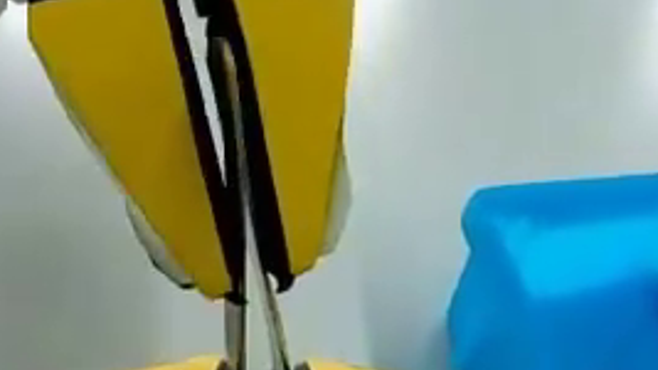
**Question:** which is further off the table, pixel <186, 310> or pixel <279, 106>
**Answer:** pixel <279, 106>

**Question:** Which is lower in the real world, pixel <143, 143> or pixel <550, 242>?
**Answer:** pixel <550, 242>

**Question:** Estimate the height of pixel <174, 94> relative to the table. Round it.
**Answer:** 11 centimetres

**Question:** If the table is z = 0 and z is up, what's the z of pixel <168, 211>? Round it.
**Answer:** 10 centimetres

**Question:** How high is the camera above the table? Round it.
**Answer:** 15 centimetres

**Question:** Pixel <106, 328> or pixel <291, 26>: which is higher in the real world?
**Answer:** pixel <291, 26>

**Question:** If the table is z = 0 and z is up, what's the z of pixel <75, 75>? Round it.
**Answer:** 11 centimetres

